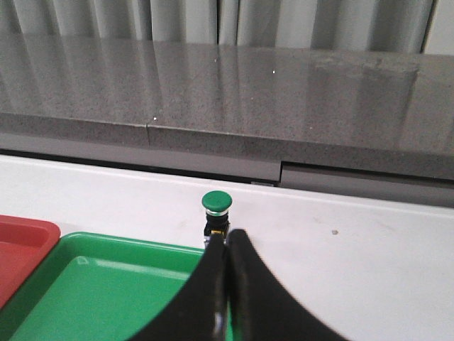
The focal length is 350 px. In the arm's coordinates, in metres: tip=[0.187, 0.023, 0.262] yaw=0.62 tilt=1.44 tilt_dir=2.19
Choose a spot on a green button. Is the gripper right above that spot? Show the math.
Green button: pixel (216, 200)
Going straight down, the gripper lands: below the image
Error right in the image ≈ -0.014 m
Error up in the image ≈ 0.275 m
Image right, in the arm's axes = (cos(yaw), sin(yaw)) = (cos(0.62), sin(0.62)) = (0.814, 0.581)
Image up, in the arm's axes = (-sin(yaw), cos(yaw)) = (-0.581, 0.814)
Move = error right · image right + error up · image up = -0.014 · (0.814, 0.581) + 0.275 · (-0.581, 0.814) = (-0.171, 0.216) m
Target = tip + move = (0.187, 0.023) + (-0.171, 0.216) = (0.016, 0.239) m
Length of the move = √((-0.171)² + 0.216²) = 0.275 m
Lined up (within 0.02 m)? 0.275 ≥ 0.02, so no
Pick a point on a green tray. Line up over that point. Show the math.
Green tray: pixel (98, 288)
Going straight down, the gripper lands: below the image
Error right in the image ≈ -0.153 m
Error up in the image ≈ 0.210 m
Image right, in the arm's axes = (cos(yaw), sin(yaw)) = (cos(0.62), sin(0.62)) = (0.814, 0.581)
Image up, in the arm's axes = (-sin(yaw), cos(yaw)) = (-0.581, 0.814)
Move = error right · image right + error up · image up = -0.153 · (0.814, 0.581) + 0.210 · (-0.581, 0.814) = (-0.247, 0.082) m
Target = tip + move = (0.187, 0.023) + (-0.247, 0.082) = (-0.060, 0.105) m
Length of the move = √((-0.247)² + 0.082²) = 0.260 m
Already lined up (within 0.02 m)? 0.260 ≥ 0.02, so no
